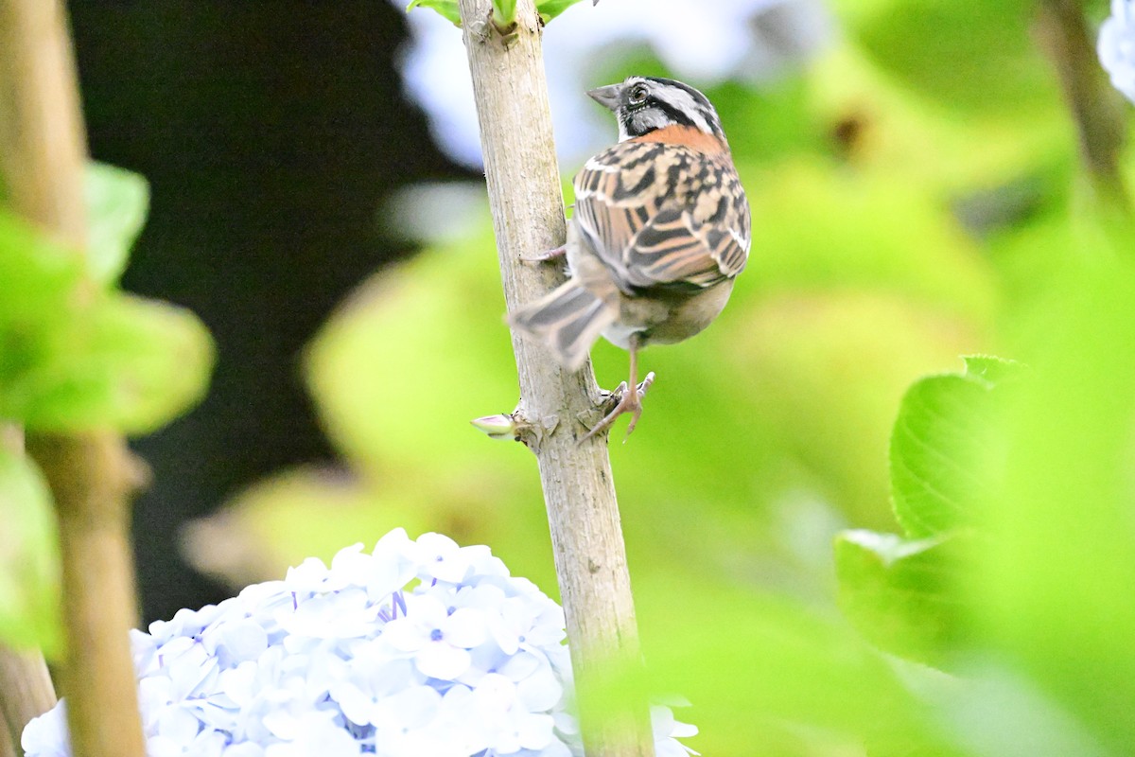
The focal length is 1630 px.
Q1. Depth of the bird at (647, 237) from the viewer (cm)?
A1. 42.5 cm.

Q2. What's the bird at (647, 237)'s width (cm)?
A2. It's about 4.6 cm across.

